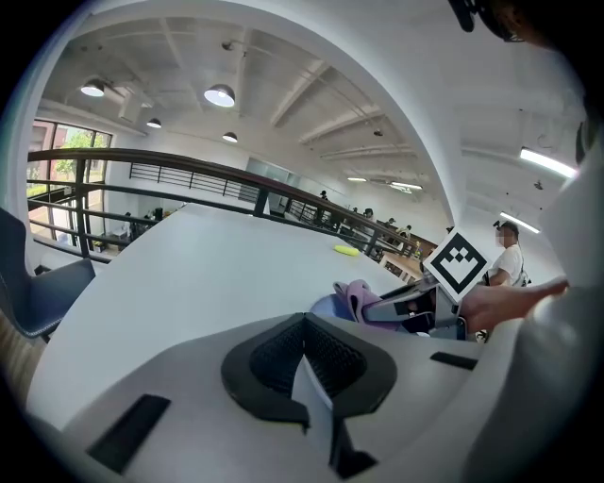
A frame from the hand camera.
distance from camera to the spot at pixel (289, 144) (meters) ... 5.74
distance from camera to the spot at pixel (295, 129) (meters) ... 5.01
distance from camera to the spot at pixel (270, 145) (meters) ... 5.46
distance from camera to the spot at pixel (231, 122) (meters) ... 4.26
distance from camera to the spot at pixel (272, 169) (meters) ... 6.12
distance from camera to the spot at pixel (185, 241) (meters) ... 0.31
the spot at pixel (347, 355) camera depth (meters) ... 0.06
